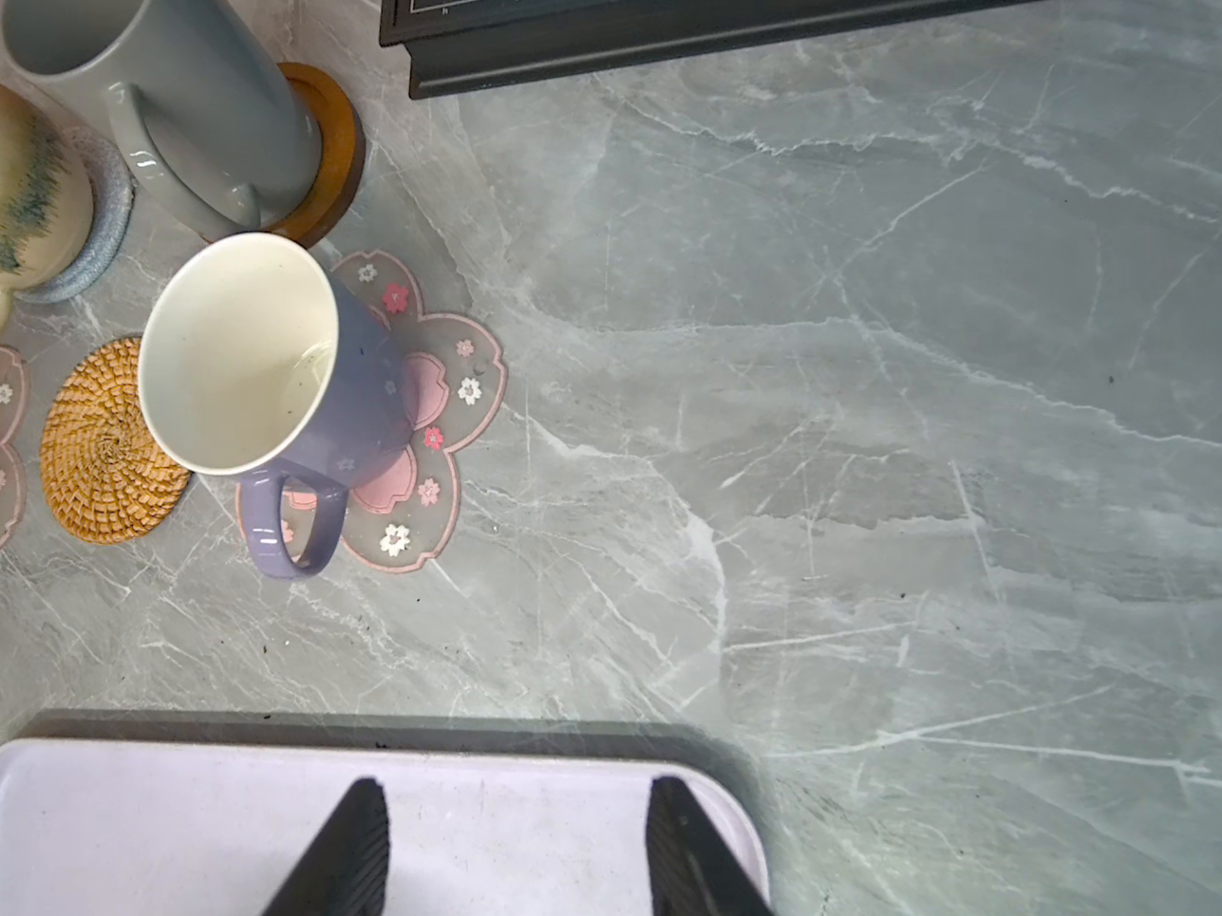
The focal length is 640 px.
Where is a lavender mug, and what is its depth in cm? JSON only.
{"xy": [243, 365], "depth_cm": 28.7}
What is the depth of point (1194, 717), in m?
0.218
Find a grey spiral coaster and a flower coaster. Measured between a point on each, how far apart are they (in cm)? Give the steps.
Grey spiral coaster: at (97, 164), depth ~ 39.1 cm
Flower coaster: at (401, 508), depth ~ 30.4 cm
Difference across the image ~ 27.6 cm
Depth difference = 39.1 - 30.4 = 8.7 cm
Distance = sqrt(difference across the image**2 + depth difference**2) = sqrt(27.6**2 + 8.7**2) = 28.9 cm
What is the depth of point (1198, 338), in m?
0.236
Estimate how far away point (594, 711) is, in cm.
26.7
